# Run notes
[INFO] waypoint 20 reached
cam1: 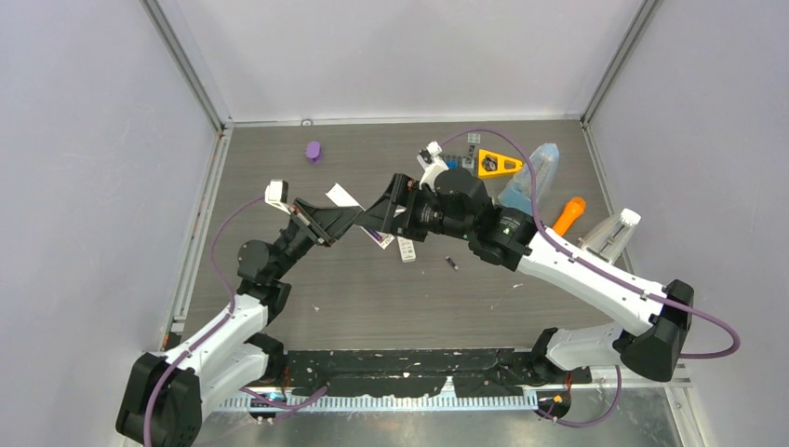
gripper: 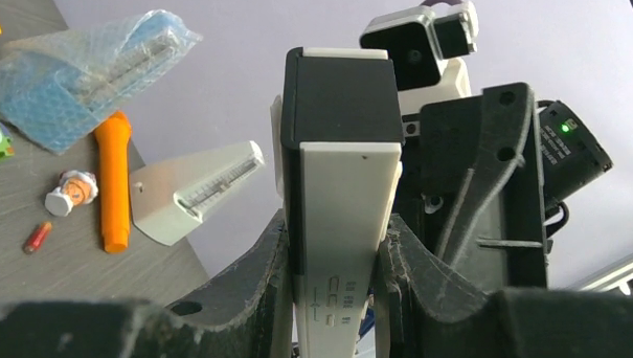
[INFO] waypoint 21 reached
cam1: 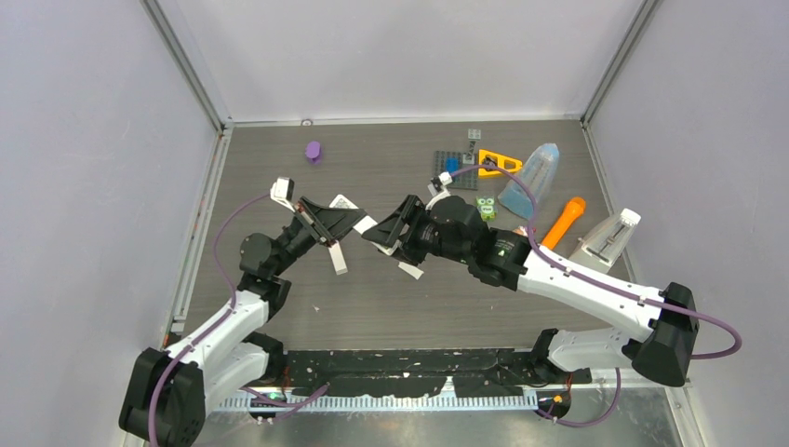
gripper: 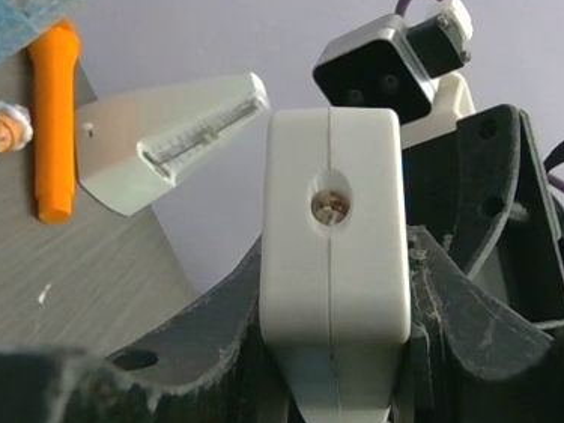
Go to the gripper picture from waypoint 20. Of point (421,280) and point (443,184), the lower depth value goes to point (421,280).
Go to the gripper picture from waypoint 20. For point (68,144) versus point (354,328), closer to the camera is point (354,328).
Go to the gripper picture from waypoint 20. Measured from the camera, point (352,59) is 10 centimeters away.
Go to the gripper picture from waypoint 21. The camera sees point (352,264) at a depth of 9 centimeters.
